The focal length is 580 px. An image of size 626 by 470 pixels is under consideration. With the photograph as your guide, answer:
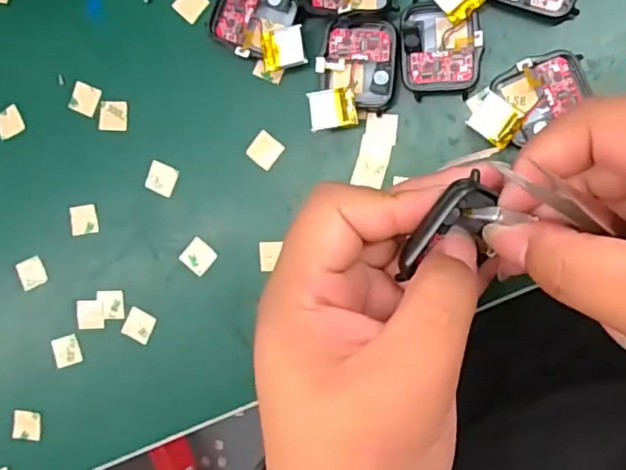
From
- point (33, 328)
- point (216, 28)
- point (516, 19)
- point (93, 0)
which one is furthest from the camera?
point (33, 328)

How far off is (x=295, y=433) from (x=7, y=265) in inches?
9.03

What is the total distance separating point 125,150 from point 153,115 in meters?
0.024

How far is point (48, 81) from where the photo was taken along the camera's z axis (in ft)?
1.077

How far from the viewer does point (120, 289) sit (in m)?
0.334

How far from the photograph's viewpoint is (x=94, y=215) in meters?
0.335

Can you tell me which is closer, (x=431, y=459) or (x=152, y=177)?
(x=431, y=459)

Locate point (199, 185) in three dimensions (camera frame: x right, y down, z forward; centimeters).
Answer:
(-5.8, -2.8, 31.4)

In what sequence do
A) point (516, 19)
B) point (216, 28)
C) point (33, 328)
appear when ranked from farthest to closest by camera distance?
point (33, 328) > point (216, 28) > point (516, 19)

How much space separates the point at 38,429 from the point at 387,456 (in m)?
0.251

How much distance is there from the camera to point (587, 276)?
0.170 m

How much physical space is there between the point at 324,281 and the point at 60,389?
0.219 metres

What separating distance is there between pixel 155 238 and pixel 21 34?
136 mm

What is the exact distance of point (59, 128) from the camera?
33.3cm

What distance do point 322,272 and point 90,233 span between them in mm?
184

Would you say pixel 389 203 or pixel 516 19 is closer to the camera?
pixel 389 203

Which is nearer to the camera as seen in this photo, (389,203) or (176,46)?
(389,203)

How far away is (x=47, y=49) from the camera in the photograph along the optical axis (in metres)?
0.330

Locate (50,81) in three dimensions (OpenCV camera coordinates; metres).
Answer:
(-0.140, -0.085, 0.329)

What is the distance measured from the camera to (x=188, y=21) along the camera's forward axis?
30.3 cm

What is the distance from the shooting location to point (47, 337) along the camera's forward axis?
1.141ft

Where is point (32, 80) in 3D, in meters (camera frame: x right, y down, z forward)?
(-0.150, -0.086, 0.332)

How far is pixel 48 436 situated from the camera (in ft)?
1.177
